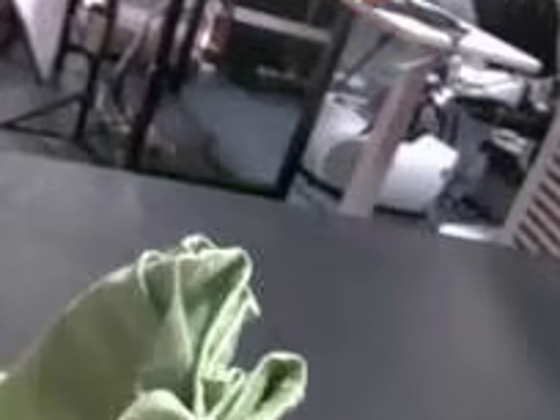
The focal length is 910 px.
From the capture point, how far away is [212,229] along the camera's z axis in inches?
25.17

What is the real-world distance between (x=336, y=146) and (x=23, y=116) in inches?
39.58

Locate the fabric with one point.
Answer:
[177, 350]

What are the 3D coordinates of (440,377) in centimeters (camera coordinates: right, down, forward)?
(9.9, 10.5, 57.3)

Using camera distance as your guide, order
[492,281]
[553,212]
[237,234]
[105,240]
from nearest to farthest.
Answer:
1. [105,240]
2. [237,234]
3. [492,281]
4. [553,212]

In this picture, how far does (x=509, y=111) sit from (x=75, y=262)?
141.9cm

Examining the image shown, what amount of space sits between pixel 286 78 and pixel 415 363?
12.179ft

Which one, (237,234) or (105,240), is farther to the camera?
(237,234)

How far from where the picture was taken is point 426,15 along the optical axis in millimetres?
1905

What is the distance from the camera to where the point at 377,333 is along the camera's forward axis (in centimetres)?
59.5

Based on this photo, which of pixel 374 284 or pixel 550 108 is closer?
pixel 374 284

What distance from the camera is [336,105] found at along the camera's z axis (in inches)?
123.55

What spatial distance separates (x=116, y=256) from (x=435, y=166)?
2562 millimetres

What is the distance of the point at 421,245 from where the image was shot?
0.76 metres

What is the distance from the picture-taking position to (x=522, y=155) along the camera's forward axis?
3.39 meters

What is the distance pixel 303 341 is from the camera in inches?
21.58

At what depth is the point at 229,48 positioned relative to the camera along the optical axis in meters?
4.15

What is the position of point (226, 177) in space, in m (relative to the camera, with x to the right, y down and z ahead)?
(-0.184, -0.105, 2.992)
